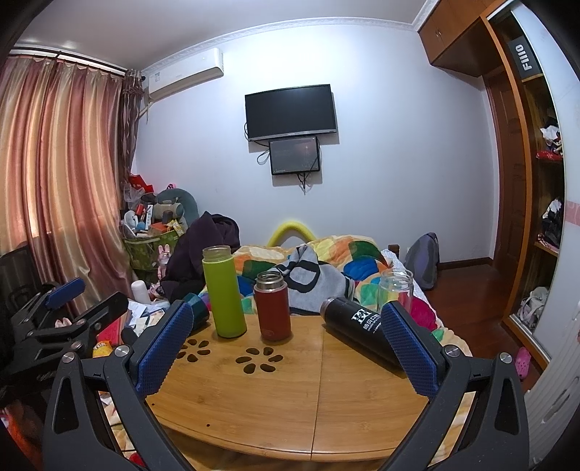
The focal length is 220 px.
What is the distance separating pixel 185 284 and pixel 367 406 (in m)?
0.881

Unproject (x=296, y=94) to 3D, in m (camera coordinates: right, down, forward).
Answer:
(0.094, -1.215, 1.571)

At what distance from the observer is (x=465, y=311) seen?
3.898ft

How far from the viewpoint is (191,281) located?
935 mm

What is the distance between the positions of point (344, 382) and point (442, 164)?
2069mm

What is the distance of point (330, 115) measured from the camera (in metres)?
1.588

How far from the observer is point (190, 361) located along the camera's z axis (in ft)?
1.105

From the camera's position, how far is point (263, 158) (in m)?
1.825

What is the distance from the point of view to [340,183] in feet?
5.863

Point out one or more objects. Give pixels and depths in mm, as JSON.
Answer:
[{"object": "wooden table", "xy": [290, 391], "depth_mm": 266}]

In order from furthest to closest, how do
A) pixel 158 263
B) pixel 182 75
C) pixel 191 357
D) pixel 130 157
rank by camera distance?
pixel 130 157
pixel 182 75
pixel 158 263
pixel 191 357

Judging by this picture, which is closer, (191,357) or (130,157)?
(191,357)

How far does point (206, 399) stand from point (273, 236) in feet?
5.769

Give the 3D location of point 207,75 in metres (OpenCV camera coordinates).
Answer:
(-0.737, -1.563, 1.607)

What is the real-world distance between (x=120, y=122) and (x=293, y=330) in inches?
100.26

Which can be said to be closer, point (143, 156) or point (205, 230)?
point (205, 230)

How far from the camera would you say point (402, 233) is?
5.923ft

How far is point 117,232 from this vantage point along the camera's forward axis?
1657mm
